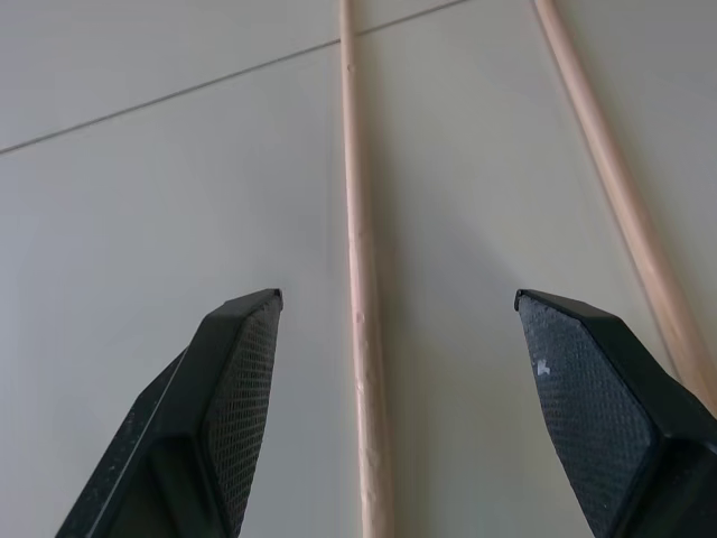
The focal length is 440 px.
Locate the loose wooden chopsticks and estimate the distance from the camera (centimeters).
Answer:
(361, 291), 12.4 centimeters

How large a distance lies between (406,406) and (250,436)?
0.047 metres

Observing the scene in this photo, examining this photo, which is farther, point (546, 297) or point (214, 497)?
point (546, 297)

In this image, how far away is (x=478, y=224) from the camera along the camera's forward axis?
132mm

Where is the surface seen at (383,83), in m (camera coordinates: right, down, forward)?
(0.009, -0.065, 0.156)

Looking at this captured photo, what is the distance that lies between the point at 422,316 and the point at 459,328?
10 millimetres

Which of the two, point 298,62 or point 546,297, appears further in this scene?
point 298,62

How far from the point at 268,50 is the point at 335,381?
131 mm

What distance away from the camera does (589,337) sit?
0.233 ft

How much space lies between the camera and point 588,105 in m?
0.145

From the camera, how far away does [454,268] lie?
126 millimetres

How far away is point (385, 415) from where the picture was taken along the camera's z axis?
0.367 ft

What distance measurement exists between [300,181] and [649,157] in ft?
0.357

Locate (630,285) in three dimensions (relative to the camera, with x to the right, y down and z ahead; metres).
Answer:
(0.076, 0.004, 0.124)

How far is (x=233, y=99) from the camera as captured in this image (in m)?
0.165

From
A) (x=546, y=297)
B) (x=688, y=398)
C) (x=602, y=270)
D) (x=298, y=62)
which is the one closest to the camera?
(x=688, y=398)

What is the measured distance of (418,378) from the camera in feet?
0.375

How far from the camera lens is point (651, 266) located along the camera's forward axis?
12.5 centimetres
